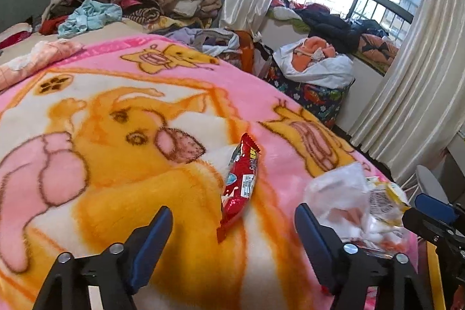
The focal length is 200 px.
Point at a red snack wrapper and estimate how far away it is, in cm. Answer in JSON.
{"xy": [242, 177], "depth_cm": 16.4}
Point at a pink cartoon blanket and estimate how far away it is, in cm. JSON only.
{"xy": [109, 200], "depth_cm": 12.9}
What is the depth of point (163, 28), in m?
1.110
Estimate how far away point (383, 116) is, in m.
0.982
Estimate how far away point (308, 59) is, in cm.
92.5
